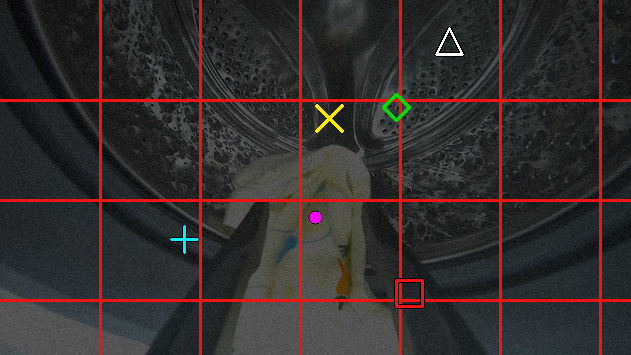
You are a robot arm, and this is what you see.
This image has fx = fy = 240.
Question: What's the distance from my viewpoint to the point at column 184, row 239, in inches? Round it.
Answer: ~7 in

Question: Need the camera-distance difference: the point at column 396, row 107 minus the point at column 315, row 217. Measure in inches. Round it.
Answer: ~9 in

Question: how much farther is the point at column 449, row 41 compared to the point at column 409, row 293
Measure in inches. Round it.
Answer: ~10 in

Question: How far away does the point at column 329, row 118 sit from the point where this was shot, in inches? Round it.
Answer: ~16 in

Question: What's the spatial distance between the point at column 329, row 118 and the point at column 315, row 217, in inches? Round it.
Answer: ~10 in

